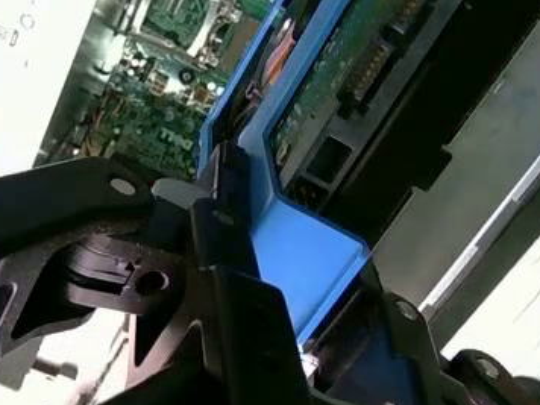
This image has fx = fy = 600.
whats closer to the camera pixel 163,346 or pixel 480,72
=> Pixel 163,346
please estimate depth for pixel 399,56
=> 12.1 centimetres
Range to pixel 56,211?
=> 9.3 centimetres
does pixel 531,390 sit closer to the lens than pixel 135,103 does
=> No
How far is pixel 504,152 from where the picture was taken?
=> 38.8 centimetres
